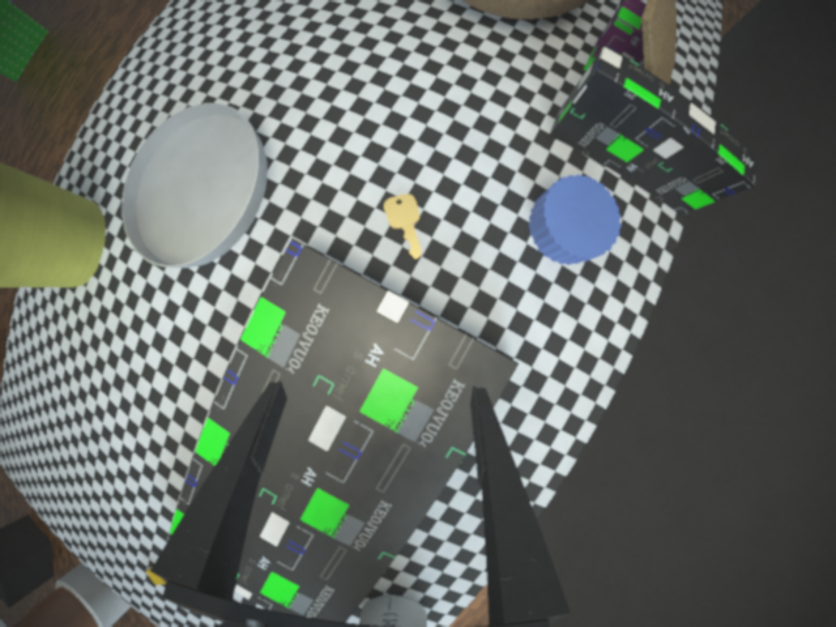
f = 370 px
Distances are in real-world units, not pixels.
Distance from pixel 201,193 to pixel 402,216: 6 inches
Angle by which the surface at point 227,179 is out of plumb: 90°
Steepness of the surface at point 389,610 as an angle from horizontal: 90°
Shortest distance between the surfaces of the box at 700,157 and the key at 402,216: 4 inches
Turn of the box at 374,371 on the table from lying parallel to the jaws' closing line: 62°
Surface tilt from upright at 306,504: 90°
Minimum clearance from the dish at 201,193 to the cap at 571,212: 7 inches
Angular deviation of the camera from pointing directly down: 0°
